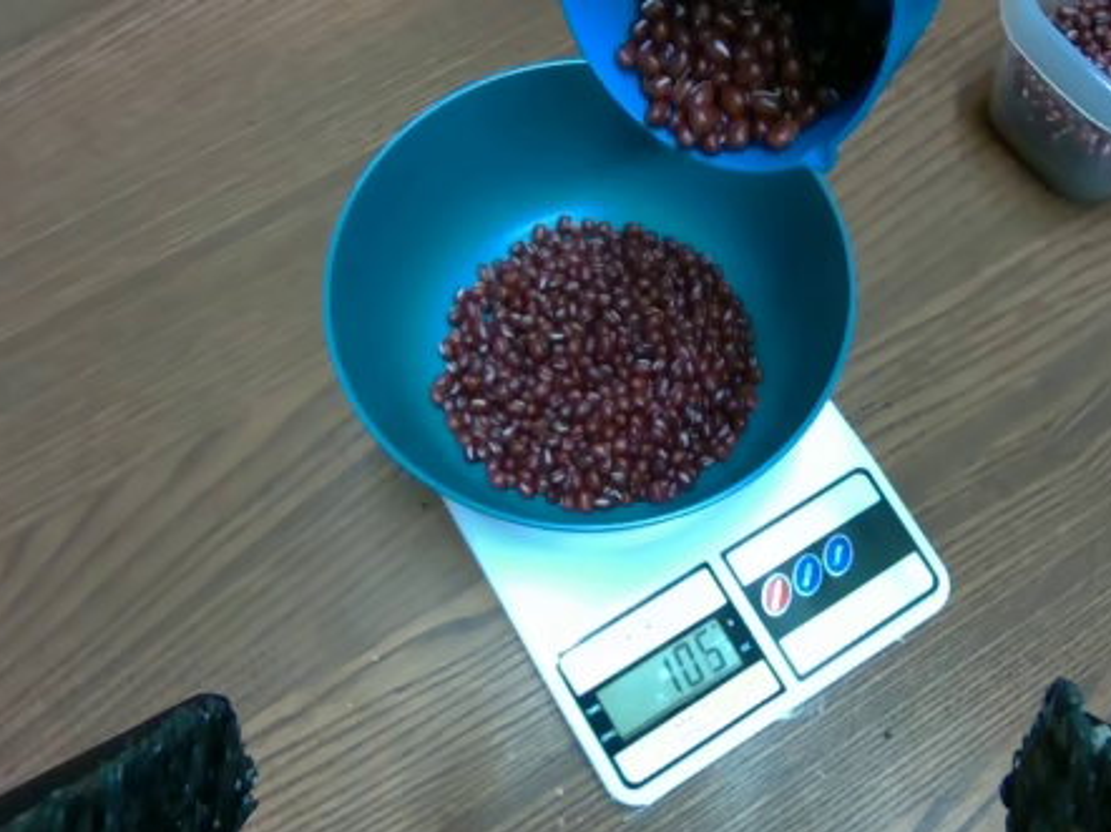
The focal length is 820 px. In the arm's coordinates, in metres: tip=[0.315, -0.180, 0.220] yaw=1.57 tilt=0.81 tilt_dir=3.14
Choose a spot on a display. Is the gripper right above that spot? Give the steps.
Display: pixel (684, 667)
Going straight down, the gripper lands at: (635, 751)
Gap right in the image: about 0.018 m
Gap up in the image: about 0.030 m
Image right, in the arm's axes = (cos(yaw), sin(yaw)) = (cos(1.57), sin(1.57)) = (0.001, 1.000)
Image up, in the arm's axes = (-sin(yaw), cos(yaw)) = (-1.000, 0.001)
Move = gap right * image right + gap up * image up = 0.018 * (0.001, 1.000) + 0.030 * (-1.000, 0.001) = (-0.030, 0.018) m
Target = tip + move = (0.315, -0.180) + (-0.030, 0.018) = (0.285, -0.162) m
Length of the move = sqrt((-0.030)^2 + 0.018^2) = 0.035 m
Lined up (within 0.02 m)? 0.035 >= 0.02, so no
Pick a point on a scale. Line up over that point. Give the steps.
Scale: pixel (697, 617)
Going straight down, the gripper lands at: (635, 751)
Gap right in the image: about 0.023 m
Gap up in the image: about 0.048 m
Image right, in the arm's axes = (cos(yaw), sin(yaw)) = (cos(1.57), sin(1.57)) = (0.001, 1.000)
Image up, in the arm's axes = (-sin(yaw), cos(yaw)) = (-1.000, 0.001)
Move = gap right * image right + gap up * image up = 0.023 * (0.001, 1.000) + 0.048 * (-1.000, 0.001) = (-0.048, 0.023) m
Target = tip + move = (0.315, -0.180) + (-0.048, 0.023) = (0.267, -0.157) m
Length of the move = sqrt((-0.048)^2 + 0.023^2) = 0.053 m
Lined up to begin with (within 0.02 m)? 0.053 >= 0.02, so no
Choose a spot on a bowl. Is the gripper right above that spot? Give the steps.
Bowl: pixel (524, 152)
Going straight down, the gripper lands at: (635, 751)
Gap right in the image: about -0.046 m
Gap up in the image: about 0.212 m
Image right, in the arm's axes = (cos(yaw), sin(yaw)) = (cos(1.57), sin(1.57)) = (0.001, 1.000)
Image up, in the arm's axes = (-sin(yaw), cos(yaw)) = (-1.000, 0.001)
Move = gap right * image right + gap up * image up = -0.046 * (0.001, 1.000) + 0.212 * (-1.000, 0.001) = (-0.212, -0.046) m
Target = tip + move = (0.315, -0.180) + (-0.212, -0.046) = (0.103, -0.226) m
Length of the move = sqrt((-0.212)^2 + (-0.046)^2) = 0.217 m
Lined up (within 0.02 m)? 0.217 >= 0.02, so no
